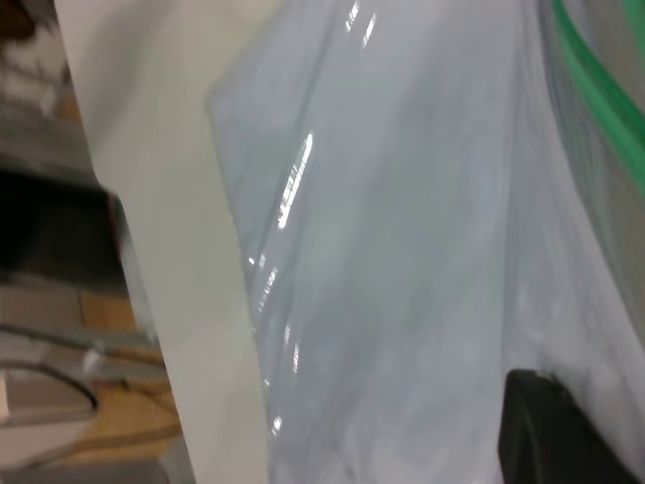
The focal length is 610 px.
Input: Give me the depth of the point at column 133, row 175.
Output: approximately 17.4 in
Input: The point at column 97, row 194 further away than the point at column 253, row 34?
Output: yes
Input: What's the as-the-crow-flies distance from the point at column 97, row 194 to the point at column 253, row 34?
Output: approximately 31.8 in
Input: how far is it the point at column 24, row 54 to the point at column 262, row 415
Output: approximately 96.0 in
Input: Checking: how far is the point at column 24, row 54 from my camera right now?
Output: approximately 91.7 in
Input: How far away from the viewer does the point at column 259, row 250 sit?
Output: approximately 12.4 in
